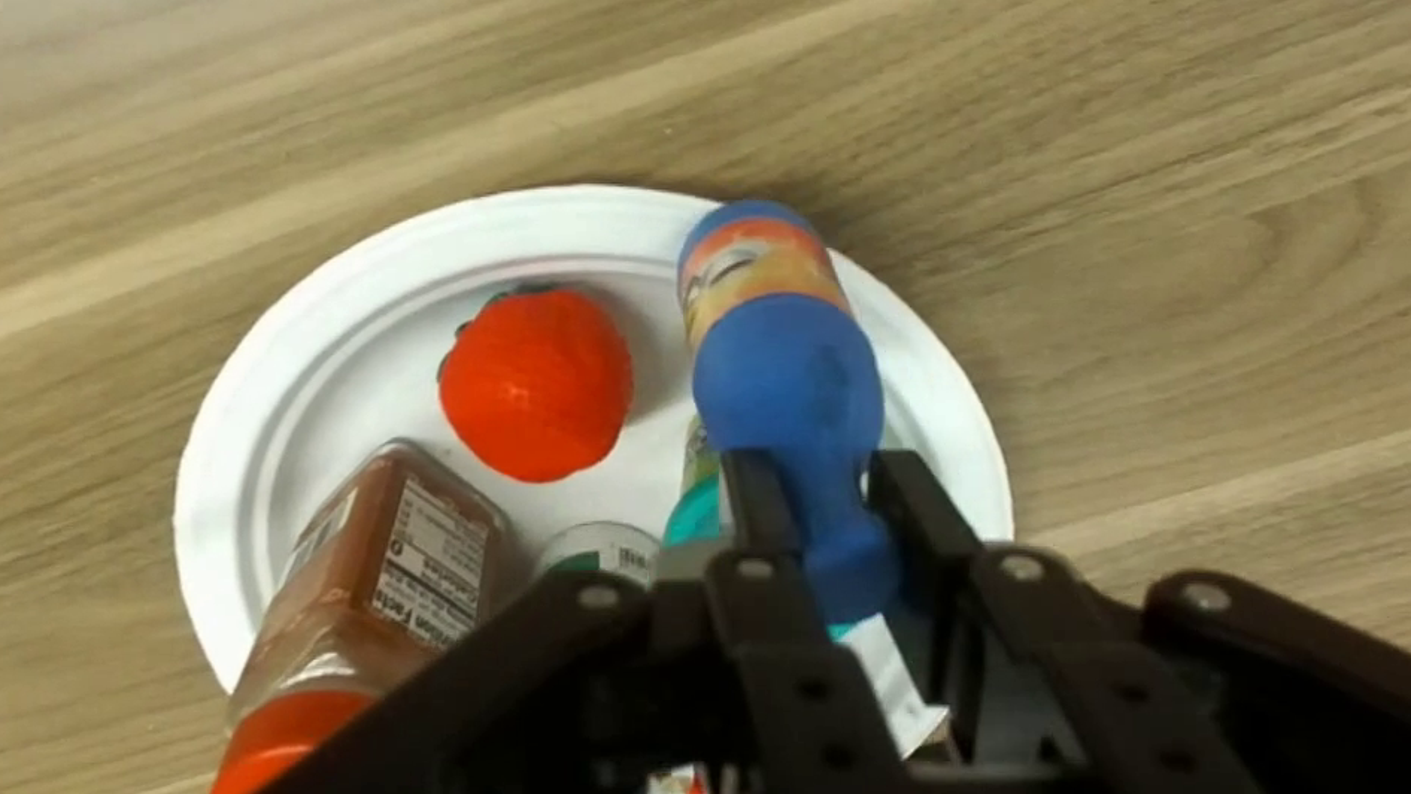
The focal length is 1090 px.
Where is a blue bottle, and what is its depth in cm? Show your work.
Location: (785, 379)
Opposite edges: (710, 443), (879, 379)
Size in the image = sqrt((879 - 710)^2 + (443 - 379)^2) = 181 px
True size ≈ 3.1 cm
Depth = focal length * true size / size in the image = 1090 * 3.1 / 181 = 18.7 cm
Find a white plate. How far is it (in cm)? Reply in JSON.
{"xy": [321, 391], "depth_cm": 27.8}
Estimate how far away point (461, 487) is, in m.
0.296
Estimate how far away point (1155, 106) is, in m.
0.256
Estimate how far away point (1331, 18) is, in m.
0.247
